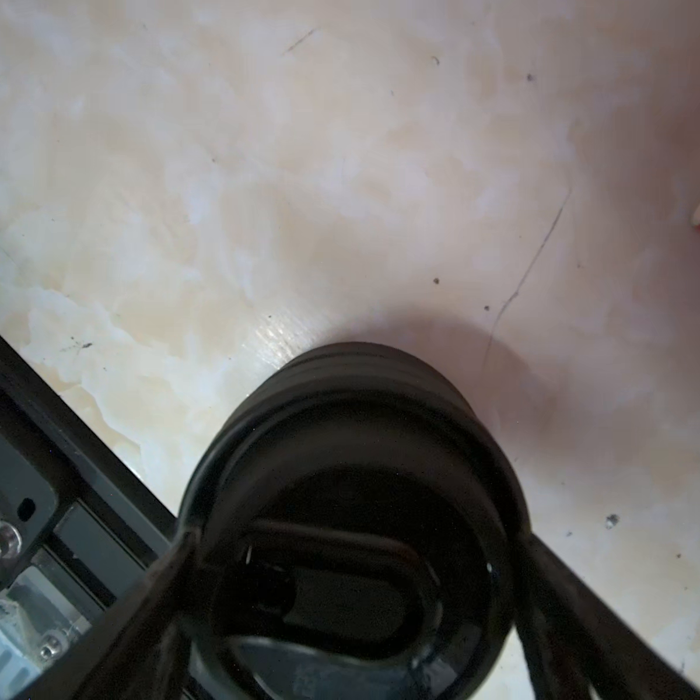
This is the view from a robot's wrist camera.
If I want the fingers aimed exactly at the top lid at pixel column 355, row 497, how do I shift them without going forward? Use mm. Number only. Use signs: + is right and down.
1, -23
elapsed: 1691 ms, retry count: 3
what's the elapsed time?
1691 ms
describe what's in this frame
A black cup or tumbler with a lid sits between two dark gripper fingers over a cream marbled surface, with part of a black frame with screws at the lower left.
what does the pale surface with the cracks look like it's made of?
marble or marble-look tile
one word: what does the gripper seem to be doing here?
grasping
